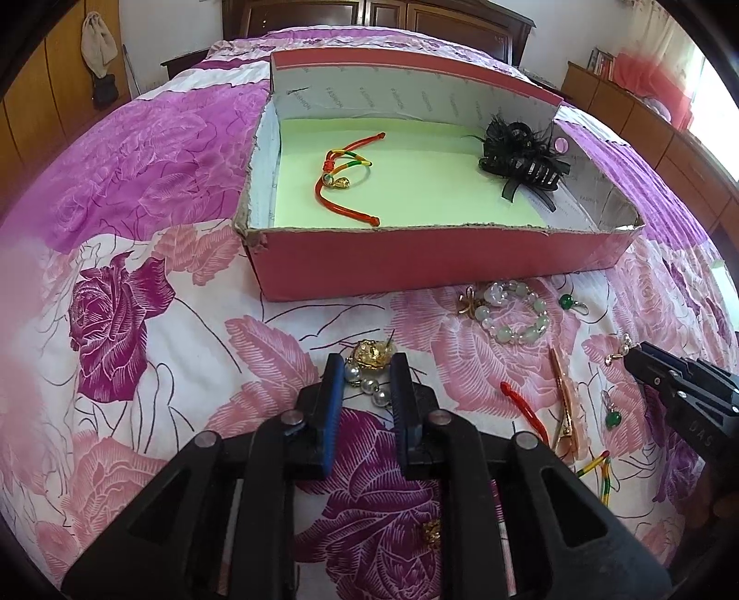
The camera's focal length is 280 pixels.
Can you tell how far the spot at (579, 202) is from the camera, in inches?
about 8.2 in

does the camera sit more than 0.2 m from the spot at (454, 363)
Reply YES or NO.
NO

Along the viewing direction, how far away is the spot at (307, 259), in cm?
about 10.9 cm

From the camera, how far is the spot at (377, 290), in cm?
about 13.5 cm

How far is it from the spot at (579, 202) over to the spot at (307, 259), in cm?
about 26.5 cm

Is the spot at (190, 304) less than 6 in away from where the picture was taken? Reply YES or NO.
YES

